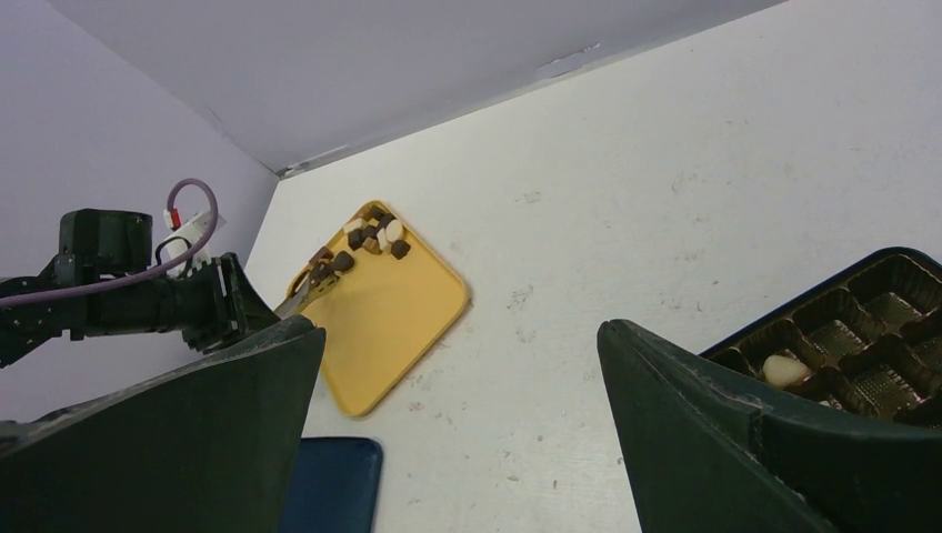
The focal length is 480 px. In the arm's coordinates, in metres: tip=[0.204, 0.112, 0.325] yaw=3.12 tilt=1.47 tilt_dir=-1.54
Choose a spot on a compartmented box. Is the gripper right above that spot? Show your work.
Compartmented box: at (858, 328)
Spot straight below the gripper: (669, 481)
Error right in the image ≈ 0.162 m
Error up in the image ≈ 0.092 m
Image right, in the arm's axes = (cos(yaw), sin(yaw)) = (cos(3.12), sin(3.12)) = (-1.000, 0.022)
Image up, in the arm's axes = (-sin(yaw), cos(yaw)) = (-0.022, -1.000)
Move = error right × image right + error up × image up = 0.162 × (-1.000, 0.022) + 0.092 × (-0.022, -1.000) = (-0.164, -0.088) m
New position = tip + move = (0.204, 0.112) + (-0.164, -0.088) = (0.040, 0.024) m
Length of the move = √((-0.164)² + (-0.088)²) = 0.186 m
Lined up (within 0.02 m)? 0.186 ≥ 0.02, so no
